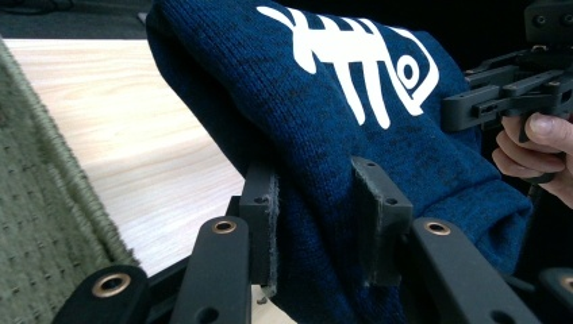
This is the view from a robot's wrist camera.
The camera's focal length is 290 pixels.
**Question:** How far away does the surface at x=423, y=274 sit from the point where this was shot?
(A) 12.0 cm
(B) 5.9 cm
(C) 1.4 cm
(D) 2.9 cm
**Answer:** (B) 5.9 cm

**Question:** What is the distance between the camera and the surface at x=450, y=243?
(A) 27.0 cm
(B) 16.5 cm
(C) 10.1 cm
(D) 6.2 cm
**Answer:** (D) 6.2 cm

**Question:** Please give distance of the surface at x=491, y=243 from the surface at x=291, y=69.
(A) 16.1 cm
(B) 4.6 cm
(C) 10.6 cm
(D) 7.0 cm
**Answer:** (A) 16.1 cm

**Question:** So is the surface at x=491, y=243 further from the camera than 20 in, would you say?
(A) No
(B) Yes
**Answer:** (A) No

